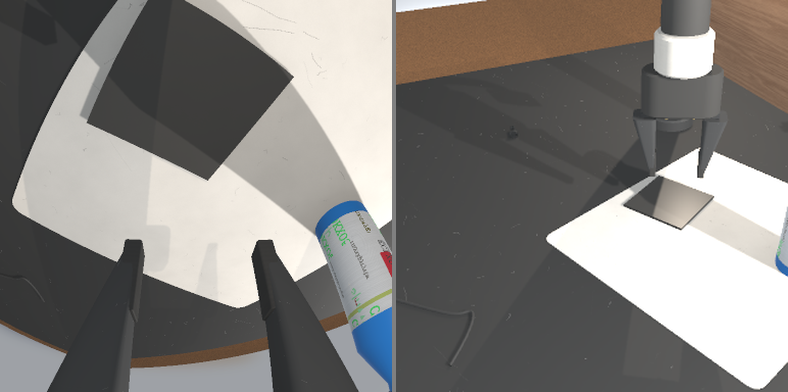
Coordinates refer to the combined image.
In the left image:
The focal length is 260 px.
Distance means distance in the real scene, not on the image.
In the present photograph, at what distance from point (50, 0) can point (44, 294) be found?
399 millimetres

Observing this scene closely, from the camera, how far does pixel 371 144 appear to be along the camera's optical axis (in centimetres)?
18.7

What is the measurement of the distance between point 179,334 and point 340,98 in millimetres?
478

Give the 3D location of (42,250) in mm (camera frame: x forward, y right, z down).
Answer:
(263, -182, 66)

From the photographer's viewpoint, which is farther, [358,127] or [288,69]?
[358,127]

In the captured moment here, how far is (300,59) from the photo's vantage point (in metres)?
0.142

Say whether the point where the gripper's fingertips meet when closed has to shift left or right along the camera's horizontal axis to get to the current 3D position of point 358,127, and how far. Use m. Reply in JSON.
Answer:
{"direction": "right", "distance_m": 0.131}

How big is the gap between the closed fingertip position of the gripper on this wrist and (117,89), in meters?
0.109

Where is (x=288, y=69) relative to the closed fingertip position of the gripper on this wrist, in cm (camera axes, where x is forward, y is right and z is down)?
(1.9, 6.0, -10.9)

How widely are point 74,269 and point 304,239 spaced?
0.278 meters

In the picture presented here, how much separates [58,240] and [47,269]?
0.077m

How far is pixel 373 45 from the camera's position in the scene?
0.429 ft

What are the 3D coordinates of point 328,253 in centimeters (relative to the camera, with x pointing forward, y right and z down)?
(22.6, 13.0, 5.6)

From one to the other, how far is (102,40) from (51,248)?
9.16 inches

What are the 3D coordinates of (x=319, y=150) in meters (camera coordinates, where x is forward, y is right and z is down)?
(0.190, 0.101, -0.037)

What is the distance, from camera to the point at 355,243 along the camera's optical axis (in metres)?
0.198

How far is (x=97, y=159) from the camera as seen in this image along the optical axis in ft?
0.608

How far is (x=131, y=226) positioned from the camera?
23.8 cm

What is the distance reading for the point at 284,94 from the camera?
159 millimetres

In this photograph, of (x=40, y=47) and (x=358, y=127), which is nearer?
(x=40, y=47)

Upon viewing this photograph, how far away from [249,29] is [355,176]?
16.3cm

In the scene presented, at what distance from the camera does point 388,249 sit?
0.609ft

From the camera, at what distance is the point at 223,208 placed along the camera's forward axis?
0.227m
